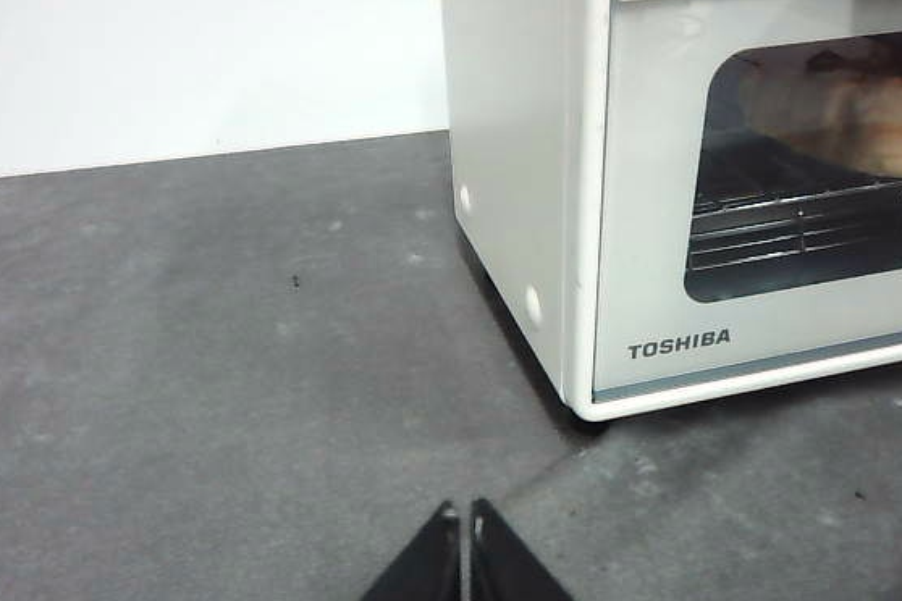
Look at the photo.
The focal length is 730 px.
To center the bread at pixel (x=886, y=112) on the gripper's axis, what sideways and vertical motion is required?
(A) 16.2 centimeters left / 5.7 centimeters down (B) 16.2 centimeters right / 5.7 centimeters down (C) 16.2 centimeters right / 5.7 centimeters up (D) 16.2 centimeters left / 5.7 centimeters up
C
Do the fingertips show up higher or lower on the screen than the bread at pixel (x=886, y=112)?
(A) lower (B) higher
A
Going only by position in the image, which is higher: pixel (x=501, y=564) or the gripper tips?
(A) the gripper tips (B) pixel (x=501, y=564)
A
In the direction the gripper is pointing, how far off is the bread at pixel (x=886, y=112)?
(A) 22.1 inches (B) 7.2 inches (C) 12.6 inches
B
